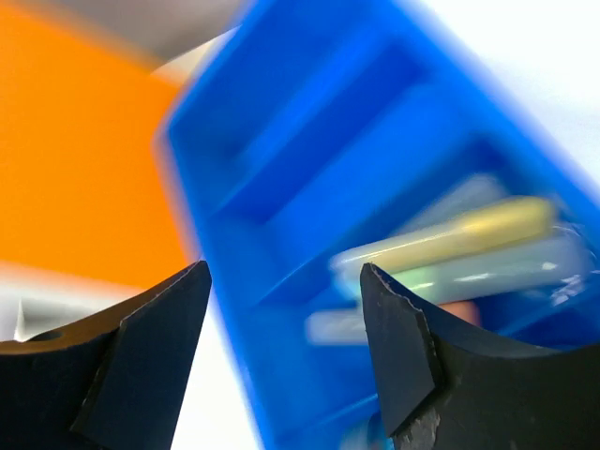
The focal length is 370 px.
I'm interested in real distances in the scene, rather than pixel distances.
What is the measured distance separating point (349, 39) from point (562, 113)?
0.531 feet

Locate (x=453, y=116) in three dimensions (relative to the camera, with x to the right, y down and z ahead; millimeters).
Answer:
(99, -74, 236)

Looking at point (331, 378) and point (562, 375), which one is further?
point (331, 378)

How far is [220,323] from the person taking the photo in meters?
0.234

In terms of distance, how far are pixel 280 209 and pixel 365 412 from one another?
0.575 feet

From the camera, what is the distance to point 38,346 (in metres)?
0.065

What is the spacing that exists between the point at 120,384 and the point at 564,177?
0.159 metres

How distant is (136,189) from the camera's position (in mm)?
339

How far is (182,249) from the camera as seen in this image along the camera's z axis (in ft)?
1.261

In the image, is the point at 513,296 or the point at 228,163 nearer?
the point at 513,296

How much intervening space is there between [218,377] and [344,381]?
0.496 ft

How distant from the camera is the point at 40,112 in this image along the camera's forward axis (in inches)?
11.17

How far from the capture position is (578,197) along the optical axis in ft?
0.436

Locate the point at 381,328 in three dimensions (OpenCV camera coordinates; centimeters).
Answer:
(2.5, 3.0, 11.3)

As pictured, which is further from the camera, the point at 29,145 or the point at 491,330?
the point at 29,145

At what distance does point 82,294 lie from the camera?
0.355 m

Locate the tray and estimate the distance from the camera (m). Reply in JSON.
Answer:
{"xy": [309, 187], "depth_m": 0.307}

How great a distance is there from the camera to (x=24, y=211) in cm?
30.7
